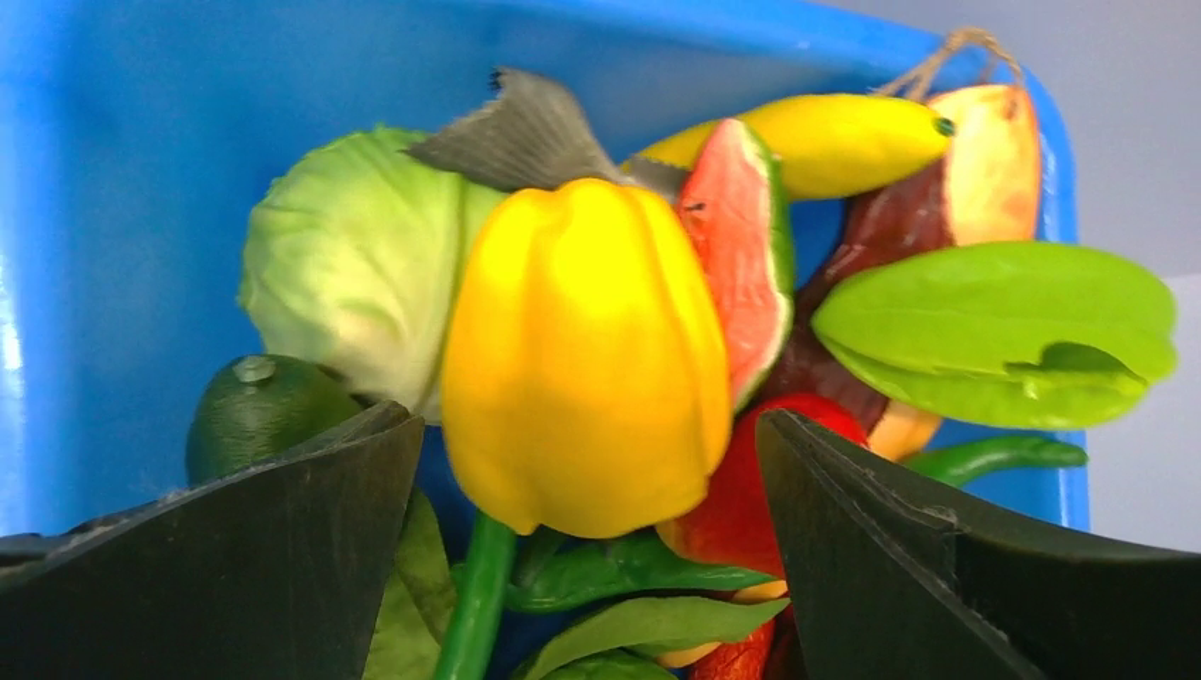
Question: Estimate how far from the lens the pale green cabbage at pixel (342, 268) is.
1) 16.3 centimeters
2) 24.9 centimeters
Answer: 1) 16.3 centimeters

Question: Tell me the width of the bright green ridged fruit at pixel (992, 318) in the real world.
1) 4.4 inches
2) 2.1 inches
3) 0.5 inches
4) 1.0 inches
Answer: 2) 2.1 inches

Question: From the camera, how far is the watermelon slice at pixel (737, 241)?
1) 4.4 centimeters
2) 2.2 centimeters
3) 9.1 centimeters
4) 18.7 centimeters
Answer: 4) 18.7 centimeters

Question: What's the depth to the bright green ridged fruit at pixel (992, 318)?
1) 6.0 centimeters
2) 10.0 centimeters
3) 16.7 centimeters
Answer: 3) 16.7 centimeters

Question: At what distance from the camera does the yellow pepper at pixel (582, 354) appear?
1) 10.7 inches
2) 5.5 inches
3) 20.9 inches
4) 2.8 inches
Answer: 2) 5.5 inches

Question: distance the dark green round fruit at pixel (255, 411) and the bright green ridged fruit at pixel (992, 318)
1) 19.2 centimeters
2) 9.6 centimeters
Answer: 1) 19.2 centimeters

